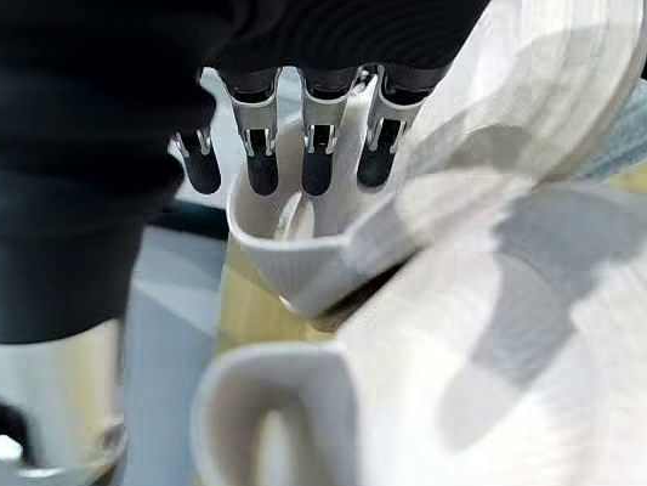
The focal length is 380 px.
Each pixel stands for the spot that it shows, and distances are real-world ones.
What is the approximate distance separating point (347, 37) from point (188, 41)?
0.114 feet

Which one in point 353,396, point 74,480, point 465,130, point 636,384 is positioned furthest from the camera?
point 465,130

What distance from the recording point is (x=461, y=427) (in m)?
0.130

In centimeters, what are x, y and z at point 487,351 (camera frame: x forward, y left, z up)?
(13.6, -5.5, -3.7)

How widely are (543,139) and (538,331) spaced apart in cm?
8.1

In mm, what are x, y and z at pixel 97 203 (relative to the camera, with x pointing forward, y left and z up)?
(52, 32, 6)

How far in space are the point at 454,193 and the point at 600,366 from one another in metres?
0.072

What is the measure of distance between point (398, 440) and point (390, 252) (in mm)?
70

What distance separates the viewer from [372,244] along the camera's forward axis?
0.539 feet

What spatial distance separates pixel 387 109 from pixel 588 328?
0.091 m

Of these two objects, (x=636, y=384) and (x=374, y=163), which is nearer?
(x=636, y=384)

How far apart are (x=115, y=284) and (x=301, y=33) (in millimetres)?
56

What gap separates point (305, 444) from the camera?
15.0cm

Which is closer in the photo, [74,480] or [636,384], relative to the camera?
[74,480]

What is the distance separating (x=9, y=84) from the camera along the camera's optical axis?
4.1 cm

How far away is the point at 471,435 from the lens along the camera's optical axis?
128 mm

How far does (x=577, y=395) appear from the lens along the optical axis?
119 mm

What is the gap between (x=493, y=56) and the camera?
0.661 feet

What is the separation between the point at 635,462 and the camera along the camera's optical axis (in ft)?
0.340

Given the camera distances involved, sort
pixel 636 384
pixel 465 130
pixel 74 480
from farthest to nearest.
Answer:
pixel 465 130 > pixel 636 384 > pixel 74 480

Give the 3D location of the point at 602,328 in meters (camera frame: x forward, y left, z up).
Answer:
(0.119, -0.079, -0.025)

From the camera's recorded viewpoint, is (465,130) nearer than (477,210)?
No

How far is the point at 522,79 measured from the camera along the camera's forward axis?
0.571 ft
